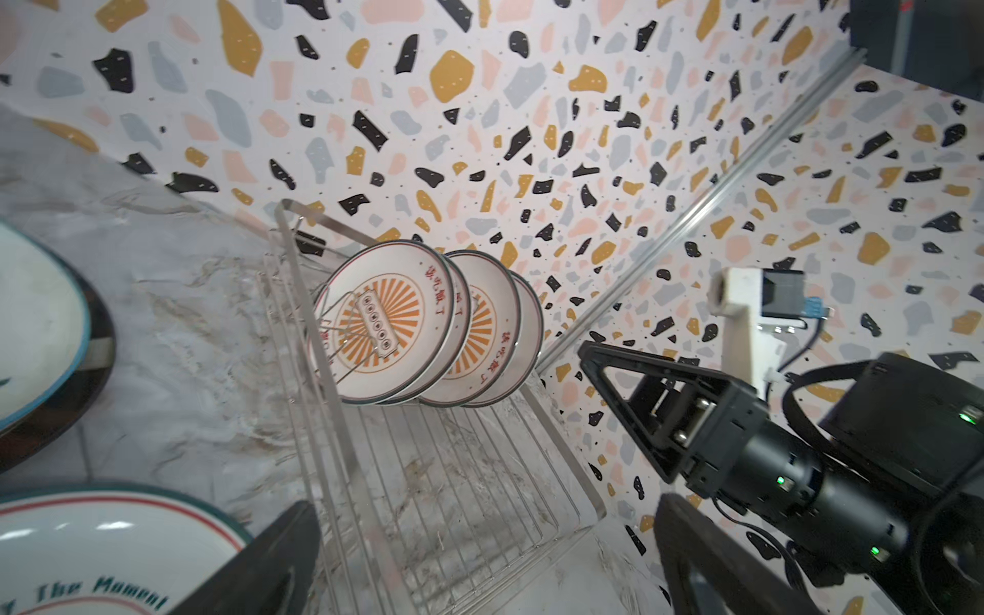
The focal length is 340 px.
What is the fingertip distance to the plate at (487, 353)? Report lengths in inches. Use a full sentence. From the fingertips, the distance to the plate at (487, 353) comes to 13.5 inches.
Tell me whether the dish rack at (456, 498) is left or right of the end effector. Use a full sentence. To center on the dish rack at (456, 498), the arm must translate left.
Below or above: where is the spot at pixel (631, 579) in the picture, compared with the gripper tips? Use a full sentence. In the picture, the spot at pixel (631, 579) is below the gripper tips.
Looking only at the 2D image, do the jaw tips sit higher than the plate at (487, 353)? No.
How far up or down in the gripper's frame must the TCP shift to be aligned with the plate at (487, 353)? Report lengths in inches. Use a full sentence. The up/down offset of the plate at (487, 353) from the tool axis, in the tool frame, is 5.5 inches down.
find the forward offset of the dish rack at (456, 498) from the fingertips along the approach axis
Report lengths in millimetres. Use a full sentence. The gripper's remaining advance to be level with the dish rack at (456, 498) is 221 millimetres.
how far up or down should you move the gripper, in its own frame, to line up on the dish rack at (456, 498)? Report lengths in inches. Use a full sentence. The up/down offset of the dish rack at (456, 498) from the tool axis, in gripper coordinates, is 10.7 inches down.
